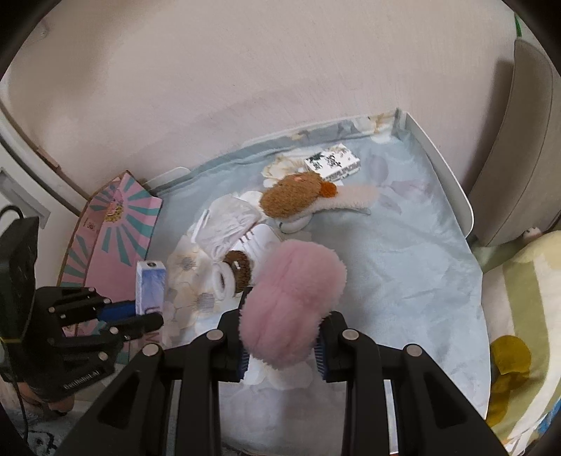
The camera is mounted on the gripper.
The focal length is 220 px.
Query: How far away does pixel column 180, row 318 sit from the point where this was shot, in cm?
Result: About 21.4 cm from the camera.
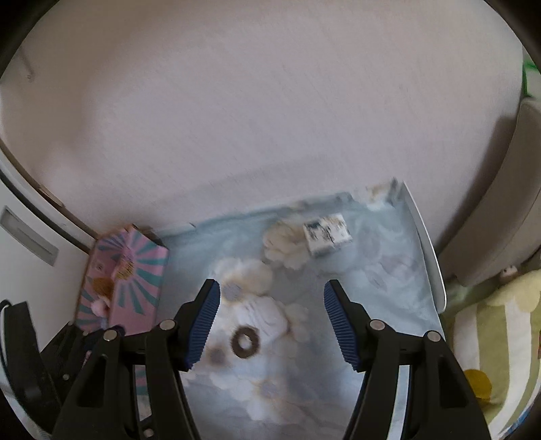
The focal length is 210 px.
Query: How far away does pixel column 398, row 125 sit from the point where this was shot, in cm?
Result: About 18.2 cm from the camera.
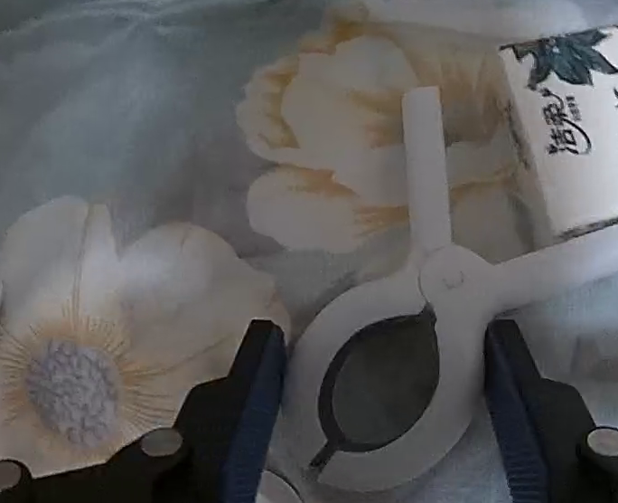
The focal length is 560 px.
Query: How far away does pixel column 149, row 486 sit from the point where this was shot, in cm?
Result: About 7.2 cm from the camera.
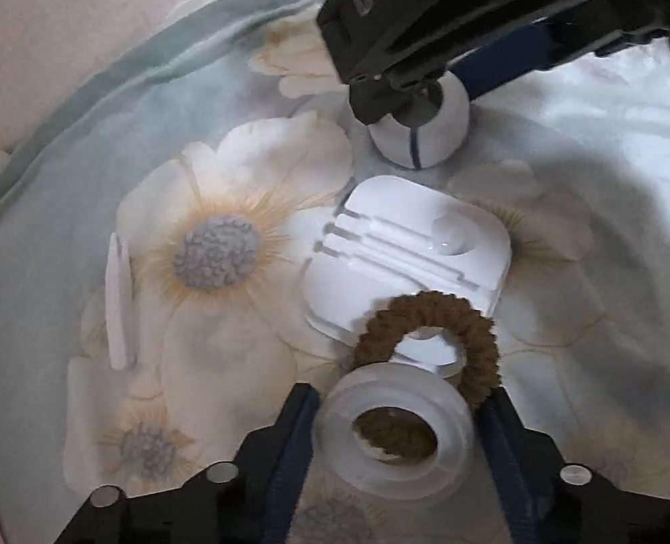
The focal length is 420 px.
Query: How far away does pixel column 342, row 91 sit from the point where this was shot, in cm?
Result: About 18.1 cm from the camera.
